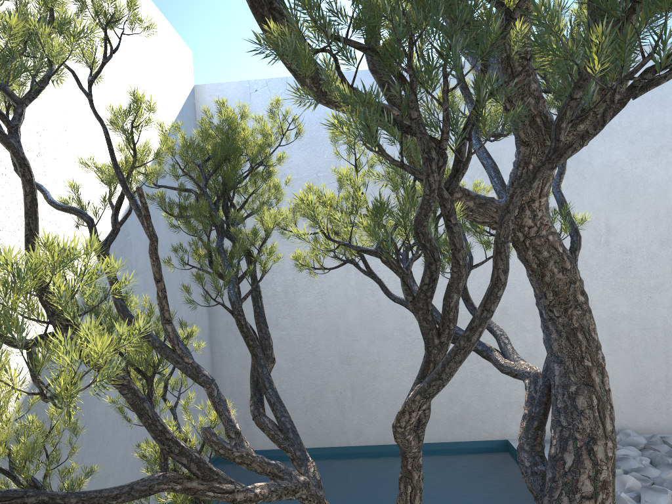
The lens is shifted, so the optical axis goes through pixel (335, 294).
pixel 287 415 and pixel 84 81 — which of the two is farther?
pixel 84 81

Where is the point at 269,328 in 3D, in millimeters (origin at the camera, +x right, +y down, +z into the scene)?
(-496, 256, 4319)

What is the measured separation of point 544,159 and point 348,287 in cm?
356

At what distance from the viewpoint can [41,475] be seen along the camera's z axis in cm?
213

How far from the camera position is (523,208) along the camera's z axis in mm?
1317

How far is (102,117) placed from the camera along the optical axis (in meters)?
2.81

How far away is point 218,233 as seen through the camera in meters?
1.78

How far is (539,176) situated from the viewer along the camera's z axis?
2.37ft

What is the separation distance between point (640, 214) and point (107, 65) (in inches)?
141

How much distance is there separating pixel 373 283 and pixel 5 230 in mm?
2664

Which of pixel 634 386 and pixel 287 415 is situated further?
pixel 634 386

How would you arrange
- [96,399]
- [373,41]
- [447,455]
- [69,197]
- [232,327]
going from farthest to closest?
[232,327]
[447,455]
[96,399]
[69,197]
[373,41]

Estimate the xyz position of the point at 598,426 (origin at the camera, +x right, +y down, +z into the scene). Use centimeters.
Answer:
(58, 29, 128)

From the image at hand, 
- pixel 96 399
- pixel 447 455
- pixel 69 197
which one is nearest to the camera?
pixel 69 197

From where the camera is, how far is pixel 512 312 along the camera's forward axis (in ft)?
13.8

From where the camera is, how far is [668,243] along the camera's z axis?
162 inches

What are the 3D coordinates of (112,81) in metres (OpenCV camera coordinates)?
(-1.13, -1.08, 2.94)

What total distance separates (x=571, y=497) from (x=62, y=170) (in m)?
2.22

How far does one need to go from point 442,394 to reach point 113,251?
8.27 ft

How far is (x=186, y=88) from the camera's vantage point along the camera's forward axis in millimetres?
4135

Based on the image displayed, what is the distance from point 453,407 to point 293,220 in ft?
8.16

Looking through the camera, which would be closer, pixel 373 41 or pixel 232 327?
pixel 373 41

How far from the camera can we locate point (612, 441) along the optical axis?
4.22 feet
